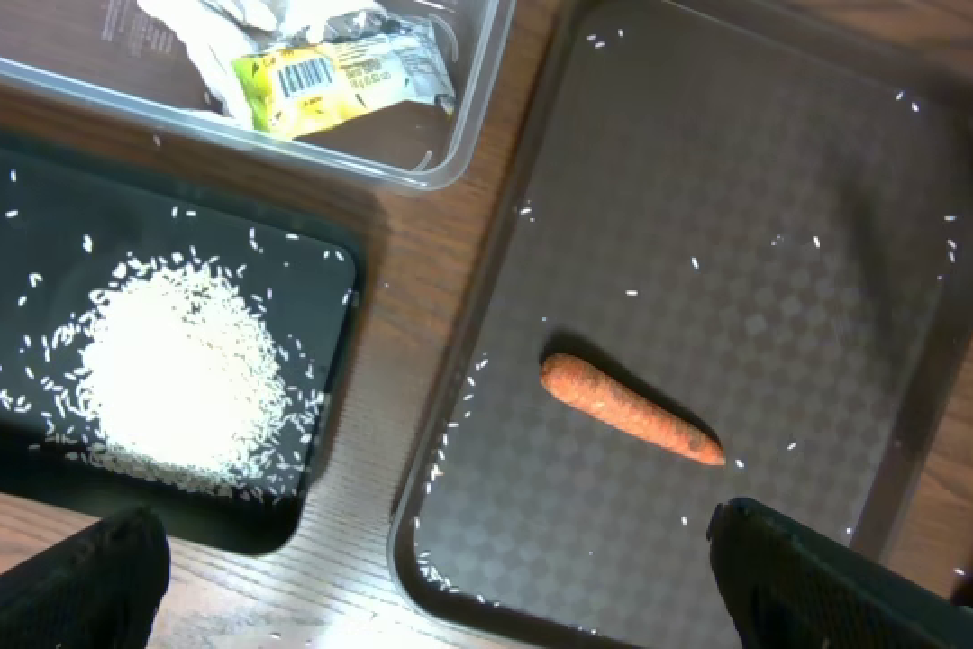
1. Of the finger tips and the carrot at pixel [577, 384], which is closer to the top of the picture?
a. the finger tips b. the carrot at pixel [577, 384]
b. the carrot at pixel [577, 384]
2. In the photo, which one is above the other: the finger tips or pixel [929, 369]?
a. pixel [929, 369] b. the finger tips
a. pixel [929, 369]
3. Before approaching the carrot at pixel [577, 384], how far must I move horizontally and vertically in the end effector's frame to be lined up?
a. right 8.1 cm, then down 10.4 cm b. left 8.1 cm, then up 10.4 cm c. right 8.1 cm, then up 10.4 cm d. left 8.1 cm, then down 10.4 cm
a. right 8.1 cm, then down 10.4 cm
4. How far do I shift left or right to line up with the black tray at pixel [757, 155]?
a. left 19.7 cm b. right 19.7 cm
b. right 19.7 cm
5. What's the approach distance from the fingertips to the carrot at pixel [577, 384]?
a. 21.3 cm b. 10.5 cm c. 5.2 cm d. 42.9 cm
a. 21.3 cm
